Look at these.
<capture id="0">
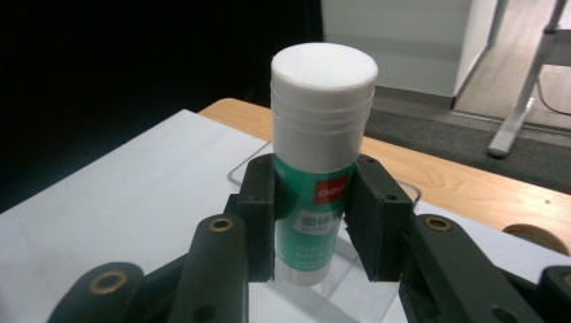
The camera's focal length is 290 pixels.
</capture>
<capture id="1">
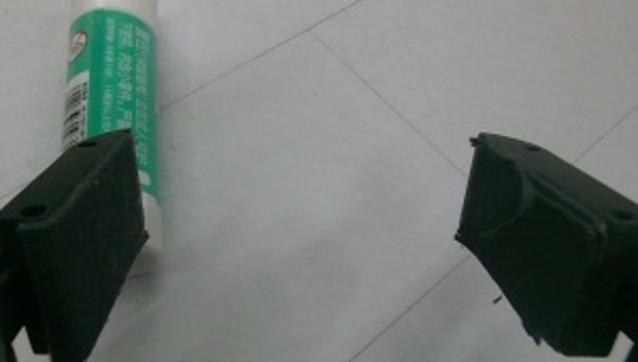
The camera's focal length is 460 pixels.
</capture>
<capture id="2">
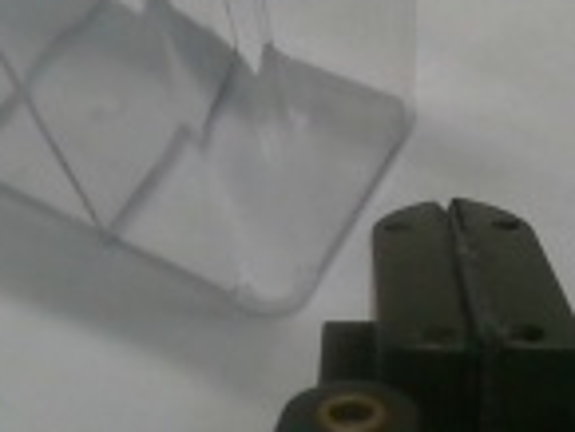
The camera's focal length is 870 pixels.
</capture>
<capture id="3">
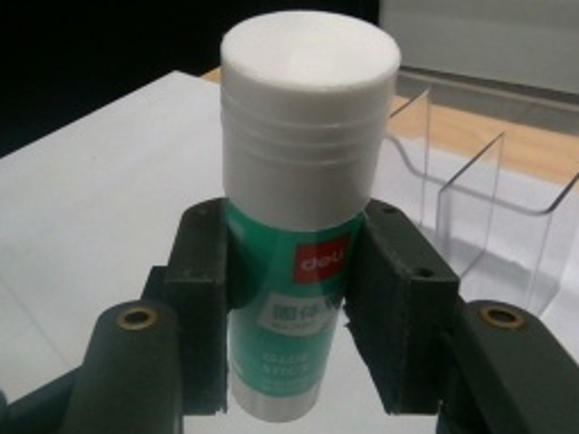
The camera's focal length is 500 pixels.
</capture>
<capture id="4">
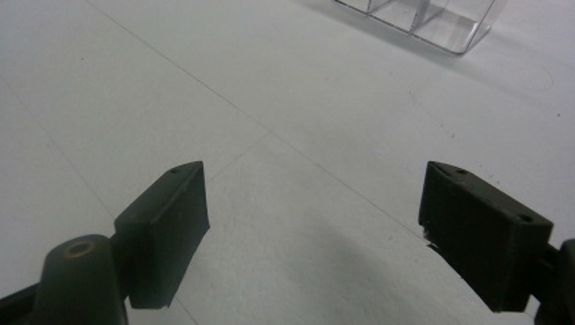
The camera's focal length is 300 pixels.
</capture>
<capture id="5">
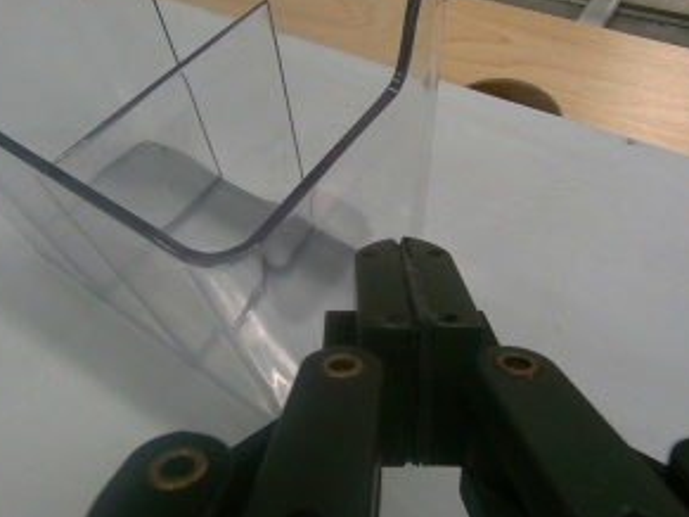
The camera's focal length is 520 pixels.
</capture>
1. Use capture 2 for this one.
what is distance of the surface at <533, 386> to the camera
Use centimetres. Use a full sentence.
Along the camera's viewing axis, the surface at <533, 386> is 7.6 centimetres out.
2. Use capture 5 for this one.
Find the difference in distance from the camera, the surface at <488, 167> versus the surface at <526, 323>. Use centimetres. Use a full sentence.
The distance from the camera to the surface at <488, 167> minus the distance to the surface at <526, 323> comes out to 3.6 centimetres.
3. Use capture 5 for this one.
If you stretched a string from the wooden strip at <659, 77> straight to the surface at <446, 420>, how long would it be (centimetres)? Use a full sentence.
Taking depth into account, the wooden strip at <659, 77> and the surface at <446, 420> are 23.2 centimetres apart.
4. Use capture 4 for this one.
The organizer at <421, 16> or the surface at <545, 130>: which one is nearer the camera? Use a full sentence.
The organizer at <421, 16> and the surface at <545, 130> differ in depth, and the closer of them is the surface at <545, 130>.
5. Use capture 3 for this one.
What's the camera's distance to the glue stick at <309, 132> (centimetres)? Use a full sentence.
The camera's distance to the glue stick at <309, 132> comes out to 6.9 centimetres.
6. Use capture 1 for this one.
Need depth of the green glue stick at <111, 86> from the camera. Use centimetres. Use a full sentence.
The z-distance from the camera to the green glue stick at <111, 86> is 11.5 centimetres.
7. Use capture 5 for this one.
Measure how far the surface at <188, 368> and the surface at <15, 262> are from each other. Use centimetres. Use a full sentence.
The segment joining the surface at <188, 368> and the surface at <15, 262> has a length of 8.0 centimetres.
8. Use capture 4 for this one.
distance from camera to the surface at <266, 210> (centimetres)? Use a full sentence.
In camera coordinates, the surface at <266, 210> has a depth of 15.0 centimetres.
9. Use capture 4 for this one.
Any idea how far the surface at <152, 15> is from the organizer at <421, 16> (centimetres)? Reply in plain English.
Straight-line distance, the surface at <152, 15> to the organizer at <421, 16>: 22.7 centimetres.
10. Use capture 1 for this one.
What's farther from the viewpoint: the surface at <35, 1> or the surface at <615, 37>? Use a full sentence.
Comparing the surface at <615, 37> and the surface at <35, 1>, the more distant object is the surface at <615, 37>.
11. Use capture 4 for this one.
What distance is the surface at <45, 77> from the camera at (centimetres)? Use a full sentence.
From where the picture was taken, the surface at <45, 77> is about 20.9 centimetres away.
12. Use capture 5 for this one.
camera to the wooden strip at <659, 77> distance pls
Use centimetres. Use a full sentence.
The distance between the lens and the wooden strip at <659, 77> is 23.5 centimetres.
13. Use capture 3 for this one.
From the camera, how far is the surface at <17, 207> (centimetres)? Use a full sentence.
The depth at the surface at <17, 207> is 40.5 centimetres.
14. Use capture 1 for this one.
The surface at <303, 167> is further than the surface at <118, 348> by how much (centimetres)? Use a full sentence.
Relative to the camera, the surface at <303, 167> is deeper than the surface at <118, 348> by 3.2 centimetres.
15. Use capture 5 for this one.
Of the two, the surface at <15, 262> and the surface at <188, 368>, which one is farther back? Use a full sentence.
Between the surface at <15, 262> and the surface at <188, 368>, the more distant from the lens is the surface at <15, 262>.
